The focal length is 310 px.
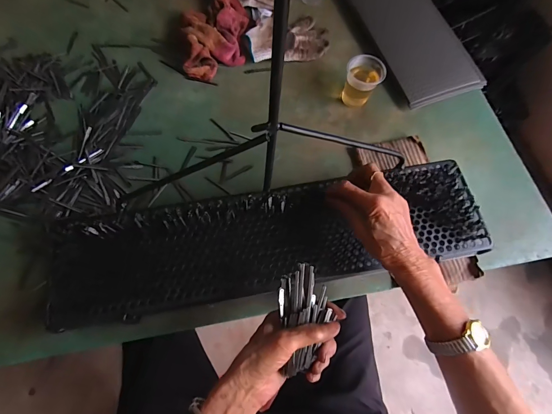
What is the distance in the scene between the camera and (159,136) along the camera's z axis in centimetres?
55.1

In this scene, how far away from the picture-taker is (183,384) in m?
0.507

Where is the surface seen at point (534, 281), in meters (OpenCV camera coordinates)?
(0.930, 0.270, 1.194)

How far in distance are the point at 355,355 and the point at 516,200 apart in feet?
1.300

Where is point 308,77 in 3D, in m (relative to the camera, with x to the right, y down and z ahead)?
(0.063, -0.260, 0.632)

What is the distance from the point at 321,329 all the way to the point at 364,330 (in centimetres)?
25.0

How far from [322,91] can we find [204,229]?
0.379 m

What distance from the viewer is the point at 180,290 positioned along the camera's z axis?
0.400m

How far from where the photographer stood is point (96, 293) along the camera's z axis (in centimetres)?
38.8

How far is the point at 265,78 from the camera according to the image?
2.046 ft

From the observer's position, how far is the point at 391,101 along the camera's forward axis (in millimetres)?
625

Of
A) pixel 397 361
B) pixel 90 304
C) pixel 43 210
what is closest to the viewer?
pixel 90 304

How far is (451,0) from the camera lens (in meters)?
1.102

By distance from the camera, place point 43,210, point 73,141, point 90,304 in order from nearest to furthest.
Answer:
point 90,304 < point 43,210 < point 73,141

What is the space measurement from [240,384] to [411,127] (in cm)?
53.4

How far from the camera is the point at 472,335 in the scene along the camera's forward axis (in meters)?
0.342

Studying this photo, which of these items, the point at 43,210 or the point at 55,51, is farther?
the point at 55,51

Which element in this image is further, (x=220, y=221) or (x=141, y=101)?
(x=141, y=101)

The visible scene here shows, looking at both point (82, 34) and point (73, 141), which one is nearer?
point (73, 141)

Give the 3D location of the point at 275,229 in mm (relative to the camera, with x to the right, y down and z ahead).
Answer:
(-2, 32, 443)

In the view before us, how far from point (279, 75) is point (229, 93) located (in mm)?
376

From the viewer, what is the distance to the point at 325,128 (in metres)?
0.592

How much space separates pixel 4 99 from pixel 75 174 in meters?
0.202
